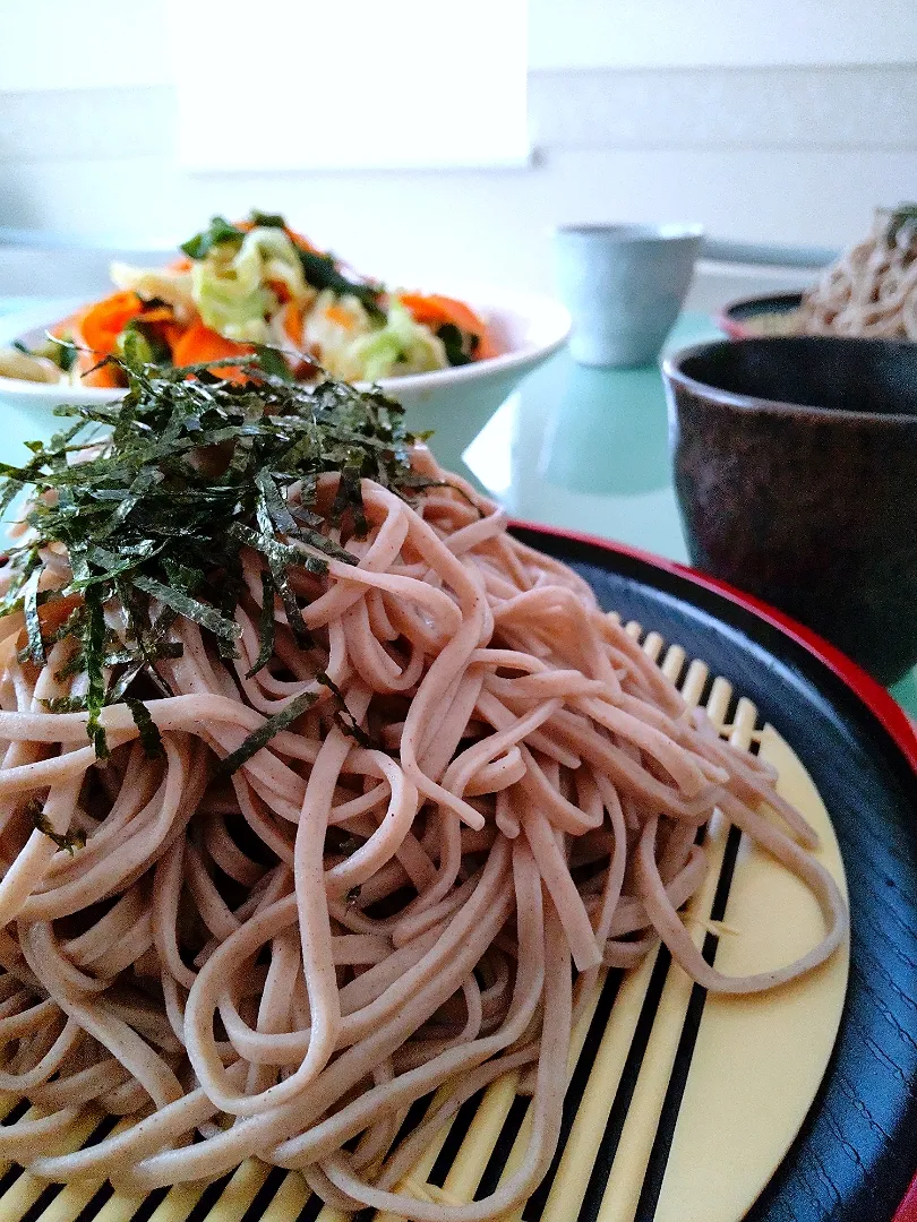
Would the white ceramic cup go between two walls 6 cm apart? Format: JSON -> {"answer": false}
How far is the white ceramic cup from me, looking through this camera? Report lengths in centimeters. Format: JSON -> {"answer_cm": 63.7}
